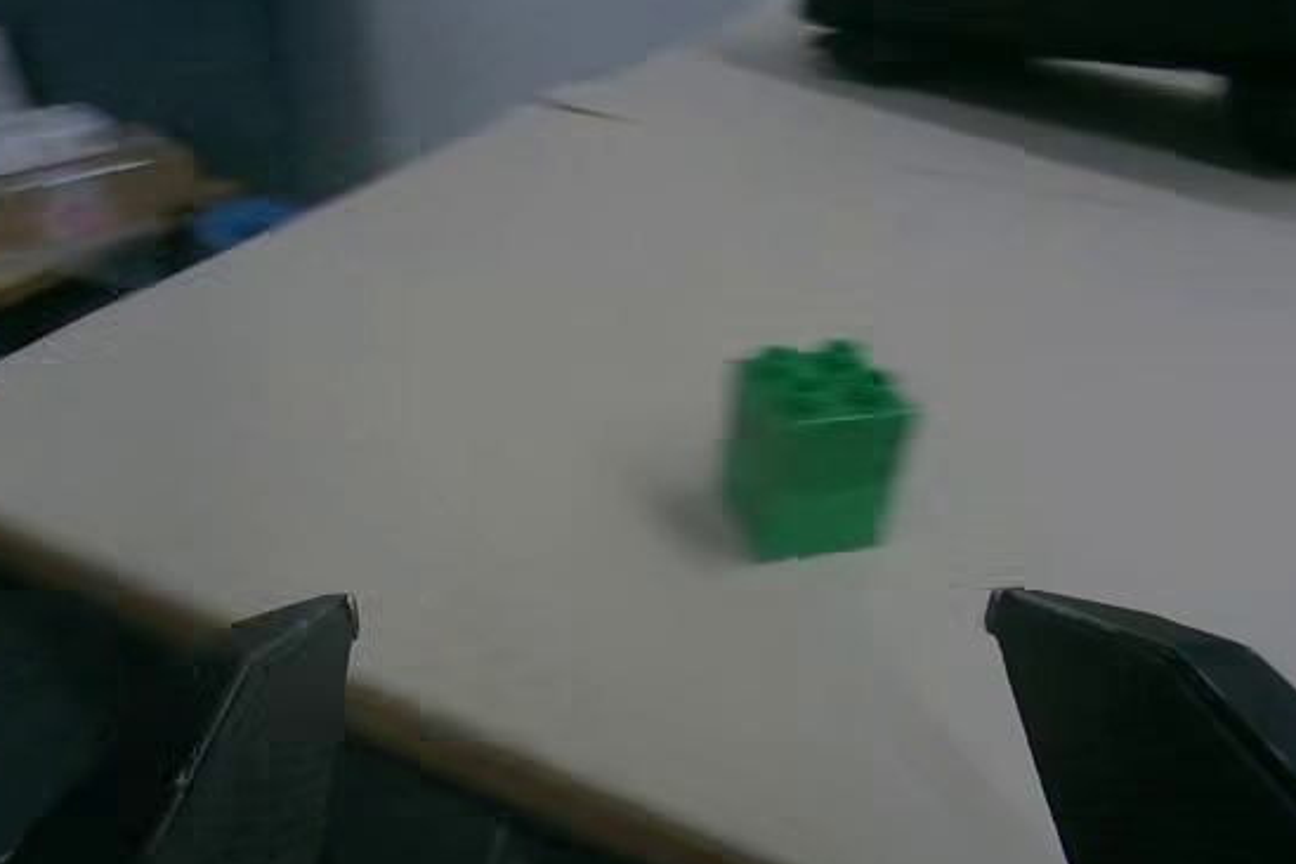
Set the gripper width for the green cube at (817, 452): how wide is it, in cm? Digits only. 4.4
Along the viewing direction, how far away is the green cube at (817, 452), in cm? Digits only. 19.2
